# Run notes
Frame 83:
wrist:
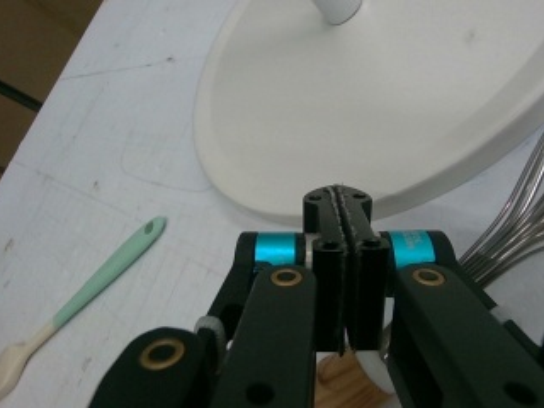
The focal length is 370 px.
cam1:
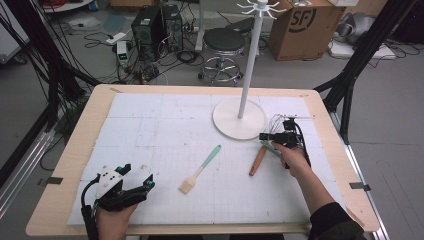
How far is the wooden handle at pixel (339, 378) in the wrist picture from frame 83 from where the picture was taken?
About 9.5 centimetres
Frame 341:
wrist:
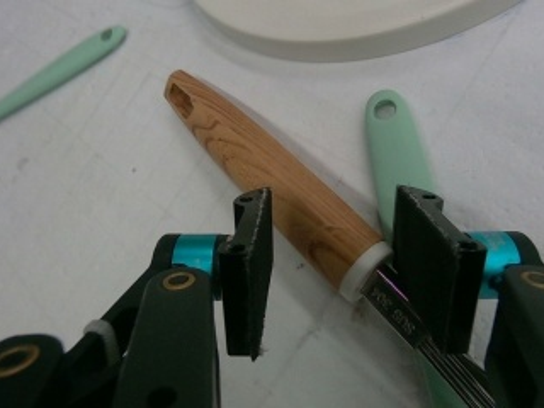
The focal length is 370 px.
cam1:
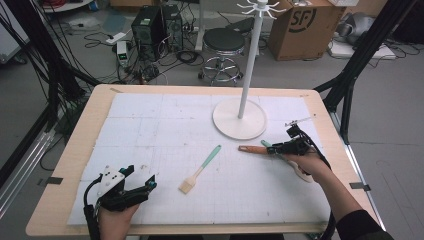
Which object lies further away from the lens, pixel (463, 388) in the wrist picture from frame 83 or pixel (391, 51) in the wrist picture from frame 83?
Pixel (391, 51) in the wrist picture from frame 83
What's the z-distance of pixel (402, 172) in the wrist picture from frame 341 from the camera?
About 11.4 centimetres
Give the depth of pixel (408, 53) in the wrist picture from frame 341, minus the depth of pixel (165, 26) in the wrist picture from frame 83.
-22.0 centimetres
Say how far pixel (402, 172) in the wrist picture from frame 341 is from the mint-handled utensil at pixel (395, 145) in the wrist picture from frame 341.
About 1.0 centimetres
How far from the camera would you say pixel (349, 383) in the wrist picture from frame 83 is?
About 9.5 centimetres
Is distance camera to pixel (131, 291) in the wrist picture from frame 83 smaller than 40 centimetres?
Yes
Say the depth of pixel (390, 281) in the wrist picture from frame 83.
About 7.6 centimetres
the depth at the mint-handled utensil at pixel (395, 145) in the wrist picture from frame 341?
About 11.7 centimetres
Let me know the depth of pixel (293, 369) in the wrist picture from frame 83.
About 4.8 centimetres
